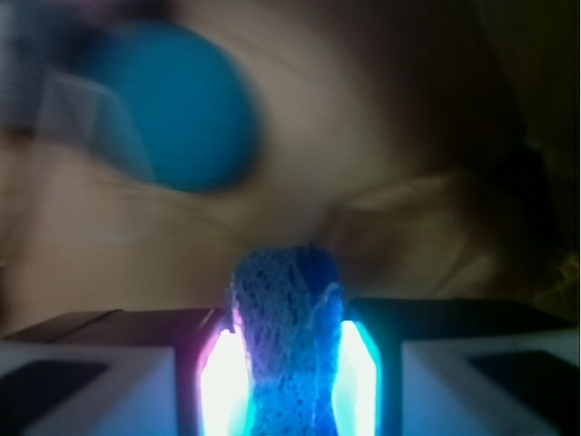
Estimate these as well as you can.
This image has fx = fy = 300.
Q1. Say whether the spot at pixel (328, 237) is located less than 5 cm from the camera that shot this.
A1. no

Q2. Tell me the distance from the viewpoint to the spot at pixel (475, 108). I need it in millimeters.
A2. 105 mm

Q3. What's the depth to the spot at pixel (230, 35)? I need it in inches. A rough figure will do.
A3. 4 in

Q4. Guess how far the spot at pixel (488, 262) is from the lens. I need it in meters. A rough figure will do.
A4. 0.11 m

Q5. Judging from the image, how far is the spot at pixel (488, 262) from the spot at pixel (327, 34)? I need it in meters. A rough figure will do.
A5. 0.10 m

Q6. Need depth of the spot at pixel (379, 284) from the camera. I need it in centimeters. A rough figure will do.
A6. 12 cm

